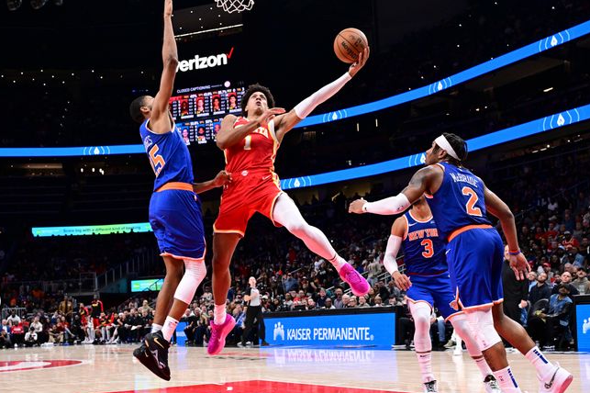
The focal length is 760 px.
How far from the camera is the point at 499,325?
5.78m

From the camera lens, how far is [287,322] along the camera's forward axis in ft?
60.7

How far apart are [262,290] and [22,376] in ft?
50.0

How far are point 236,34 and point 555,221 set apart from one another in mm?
18119

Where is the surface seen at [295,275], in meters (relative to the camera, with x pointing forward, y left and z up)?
(26.76, 0.00, -2.75)

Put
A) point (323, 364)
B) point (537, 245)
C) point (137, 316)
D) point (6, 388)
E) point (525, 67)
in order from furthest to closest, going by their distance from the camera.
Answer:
point (525, 67) → point (137, 316) → point (537, 245) → point (323, 364) → point (6, 388)

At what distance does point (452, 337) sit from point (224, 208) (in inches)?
363

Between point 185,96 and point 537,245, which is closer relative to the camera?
point 537,245

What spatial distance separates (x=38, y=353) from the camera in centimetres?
1917

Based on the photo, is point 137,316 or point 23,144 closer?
point 137,316

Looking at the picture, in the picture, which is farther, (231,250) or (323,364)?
(323,364)

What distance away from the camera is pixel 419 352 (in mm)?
7096

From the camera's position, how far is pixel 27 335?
2573 cm

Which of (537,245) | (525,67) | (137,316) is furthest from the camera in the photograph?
(525,67)

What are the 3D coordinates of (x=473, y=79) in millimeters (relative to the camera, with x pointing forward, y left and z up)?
(27635, -6416, 4222)

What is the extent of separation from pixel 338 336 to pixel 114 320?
468 inches

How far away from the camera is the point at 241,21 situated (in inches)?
1366

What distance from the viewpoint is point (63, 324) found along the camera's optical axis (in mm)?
27158

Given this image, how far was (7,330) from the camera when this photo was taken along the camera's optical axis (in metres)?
26.1

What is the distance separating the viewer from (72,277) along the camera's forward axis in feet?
114

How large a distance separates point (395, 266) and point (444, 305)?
59cm

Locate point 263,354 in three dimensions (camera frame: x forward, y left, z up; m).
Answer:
(14.89, 0.61, -3.08)

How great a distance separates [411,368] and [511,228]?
497cm
